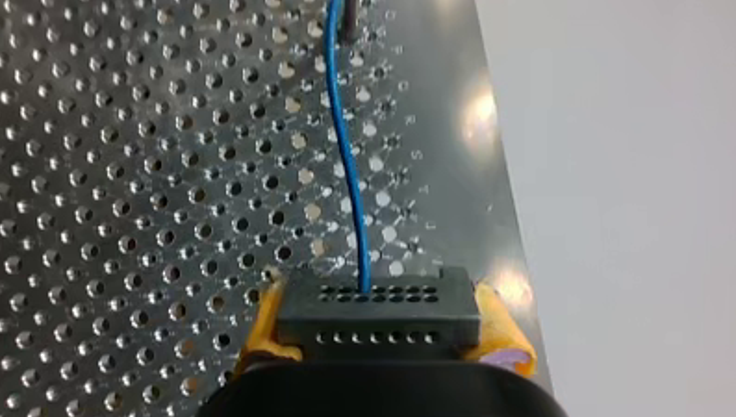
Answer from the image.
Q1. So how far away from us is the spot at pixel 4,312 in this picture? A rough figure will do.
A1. Depth: 12 inches.

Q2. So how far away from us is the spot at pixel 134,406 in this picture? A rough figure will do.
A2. Depth: 11 inches.

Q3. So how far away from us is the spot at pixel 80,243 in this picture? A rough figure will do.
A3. Depth: 12 inches.

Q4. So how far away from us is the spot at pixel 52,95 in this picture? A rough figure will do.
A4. Depth: 12 inches.

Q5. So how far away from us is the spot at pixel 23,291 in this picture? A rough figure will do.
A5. Depth: 12 inches.

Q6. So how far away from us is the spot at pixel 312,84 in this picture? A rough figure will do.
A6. Depth: 12 inches.

